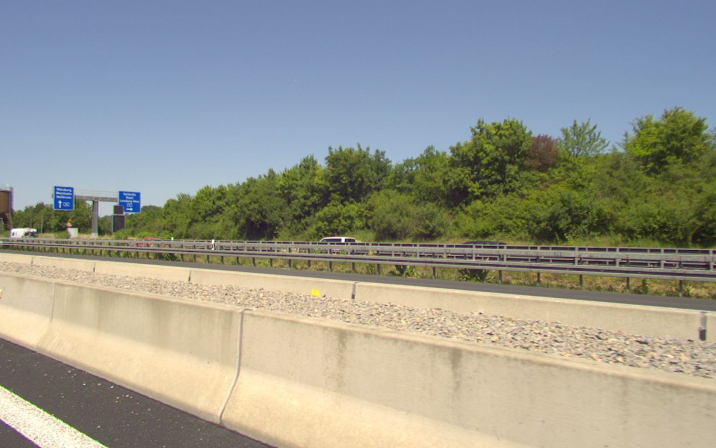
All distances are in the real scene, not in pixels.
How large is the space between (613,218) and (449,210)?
15837mm

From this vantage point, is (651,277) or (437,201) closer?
(651,277)

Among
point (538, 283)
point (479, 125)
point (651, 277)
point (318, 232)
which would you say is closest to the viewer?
point (651, 277)

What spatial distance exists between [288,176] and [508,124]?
3246cm

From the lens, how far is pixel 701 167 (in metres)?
38.3

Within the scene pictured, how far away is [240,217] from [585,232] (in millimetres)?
51842

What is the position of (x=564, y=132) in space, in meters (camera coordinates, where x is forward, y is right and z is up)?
(46.14, 17.95, 7.80)

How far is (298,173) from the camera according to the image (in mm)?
73479

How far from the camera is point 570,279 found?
19.2m

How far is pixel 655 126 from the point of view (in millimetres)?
45897

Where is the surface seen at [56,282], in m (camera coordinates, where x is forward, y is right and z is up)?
(7.98, -4.95, -0.94)

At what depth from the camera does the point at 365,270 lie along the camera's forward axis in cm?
2462

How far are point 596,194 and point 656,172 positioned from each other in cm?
559

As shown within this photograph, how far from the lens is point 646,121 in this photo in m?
46.4

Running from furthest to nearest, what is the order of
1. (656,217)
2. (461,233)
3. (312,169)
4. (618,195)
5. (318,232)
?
1. (312,169)
2. (318,232)
3. (461,233)
4. (618,195)
5. (656,217)

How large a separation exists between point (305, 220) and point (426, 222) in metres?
21.1

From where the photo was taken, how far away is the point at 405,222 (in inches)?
2071

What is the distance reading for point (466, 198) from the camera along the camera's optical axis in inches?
2073

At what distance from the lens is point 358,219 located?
60.1 m

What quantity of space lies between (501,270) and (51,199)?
74.0 meters

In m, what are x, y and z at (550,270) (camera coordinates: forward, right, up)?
(17.53, 6.32, -1.49)

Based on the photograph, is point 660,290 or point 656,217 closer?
point 660,290

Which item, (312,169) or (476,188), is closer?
(476,188)
